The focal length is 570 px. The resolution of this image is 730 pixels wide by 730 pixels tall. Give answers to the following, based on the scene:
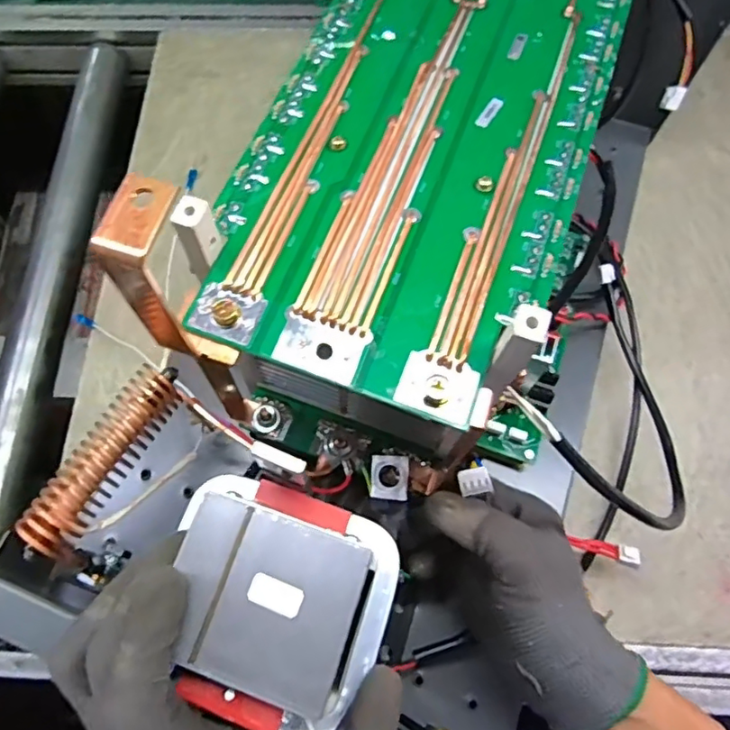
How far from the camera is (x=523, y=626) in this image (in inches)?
11.43

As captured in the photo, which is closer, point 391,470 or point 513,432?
point 391,470

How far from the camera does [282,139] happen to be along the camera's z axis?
249mm

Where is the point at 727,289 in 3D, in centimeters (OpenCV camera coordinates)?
(31.4, -6.6, 52.3)

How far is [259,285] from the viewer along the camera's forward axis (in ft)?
0.722

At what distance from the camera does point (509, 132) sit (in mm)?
252

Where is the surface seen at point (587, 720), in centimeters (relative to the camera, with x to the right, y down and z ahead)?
(10.8, 17.5, 29.5)

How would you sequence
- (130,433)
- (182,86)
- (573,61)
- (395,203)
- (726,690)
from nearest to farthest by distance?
1. (395,203)
2. (573,61)
3. (130,433)
4. (726,690)
5. (182,86)

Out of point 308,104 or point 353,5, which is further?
point 353,5

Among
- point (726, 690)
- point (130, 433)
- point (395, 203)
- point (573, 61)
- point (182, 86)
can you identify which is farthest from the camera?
point (182, 86)

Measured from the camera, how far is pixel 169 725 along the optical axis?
19.9 centimetres

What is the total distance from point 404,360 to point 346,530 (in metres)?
0.087

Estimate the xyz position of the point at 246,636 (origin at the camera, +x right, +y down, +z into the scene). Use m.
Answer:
(-0.045, 0.101, 0.213)

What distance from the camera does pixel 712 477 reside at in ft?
1.498

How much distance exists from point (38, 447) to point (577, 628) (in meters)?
0.442

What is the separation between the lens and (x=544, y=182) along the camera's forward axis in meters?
0.243

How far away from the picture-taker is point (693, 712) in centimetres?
29.6

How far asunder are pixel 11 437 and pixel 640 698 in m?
0.480

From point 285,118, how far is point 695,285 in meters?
0.422

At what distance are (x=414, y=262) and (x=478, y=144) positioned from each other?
6.7 cm

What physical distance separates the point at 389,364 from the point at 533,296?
0.062 meters

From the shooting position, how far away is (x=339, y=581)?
0.223m

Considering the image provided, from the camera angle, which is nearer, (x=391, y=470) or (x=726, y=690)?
(x=391, y=470)
